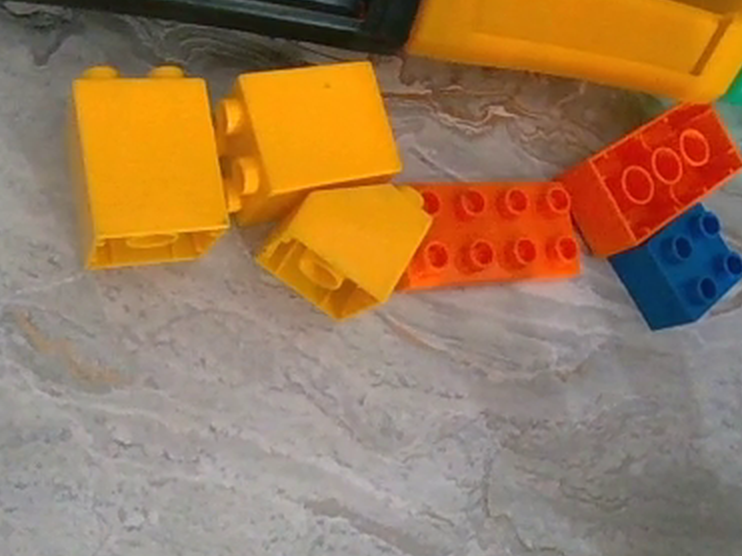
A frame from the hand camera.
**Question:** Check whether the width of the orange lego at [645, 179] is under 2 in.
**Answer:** yep

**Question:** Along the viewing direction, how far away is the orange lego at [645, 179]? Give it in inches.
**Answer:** 10.2 in

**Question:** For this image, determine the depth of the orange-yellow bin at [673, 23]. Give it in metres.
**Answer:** 0.243 m

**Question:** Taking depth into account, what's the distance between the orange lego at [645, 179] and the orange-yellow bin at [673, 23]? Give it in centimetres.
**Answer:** 4.9 cm

